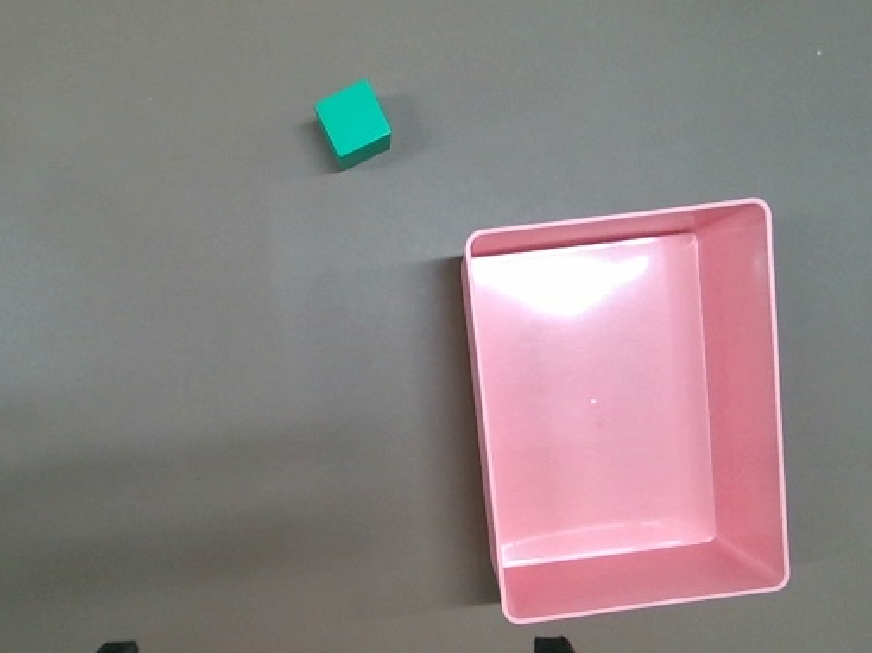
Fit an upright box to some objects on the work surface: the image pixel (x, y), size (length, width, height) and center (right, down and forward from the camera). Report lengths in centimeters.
- green cube: [356, 128]; [5.3, 5.1, 4.5]; [-7.1, -17.0, 59.9] cm
- pink plastic bin: [625, 367]; [33.2, 25.2, 8.0]; [16.3, 7.4, 60.6] cm

